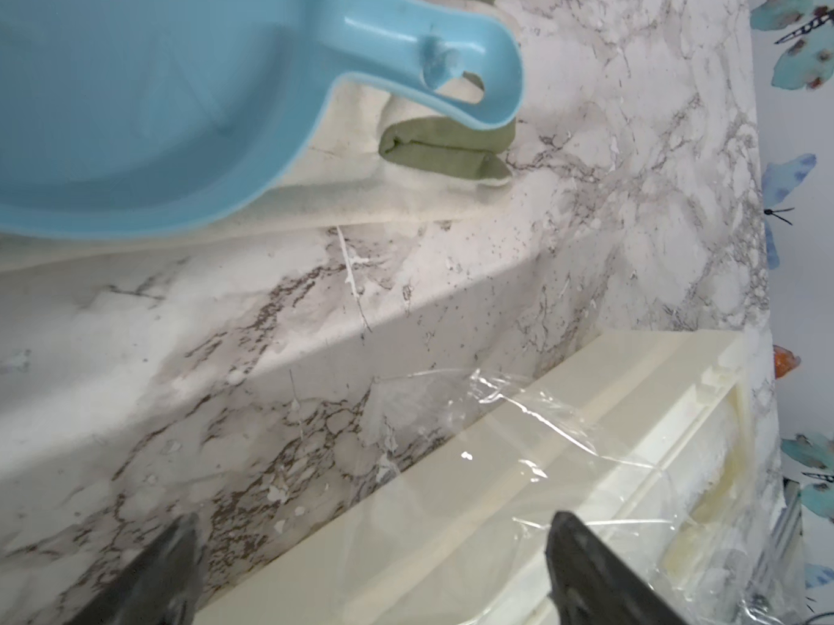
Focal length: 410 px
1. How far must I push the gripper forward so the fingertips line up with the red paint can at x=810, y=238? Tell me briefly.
There isn't a red paint can in this view.
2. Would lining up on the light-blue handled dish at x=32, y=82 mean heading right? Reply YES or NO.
NO
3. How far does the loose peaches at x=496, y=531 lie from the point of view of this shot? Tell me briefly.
The camera can't see the loose peaches from here.
